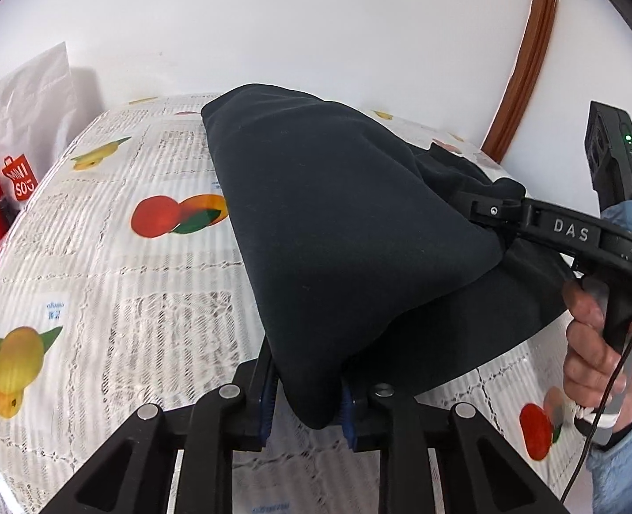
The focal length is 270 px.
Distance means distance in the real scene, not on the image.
Straight-line distance, the point at [270, 48] to the point at [427, 369]: 0.535 metres.
From the look of it, the point at [270, 48] is 0.391 metres from the camera.
The point at [252, 383] has a depth from the camera of 0.079 metres.
Checking the point at [313, 310] against the point at [107, 340], the one with less depth is the point at [313, 310].
The depth at the point at [427, 369] is 0.135 metres.
The point at [199, 375] has a depth from the camera of 0.115 metres.
The camera is separated from the point at [221, 199] by 0.212 metres.
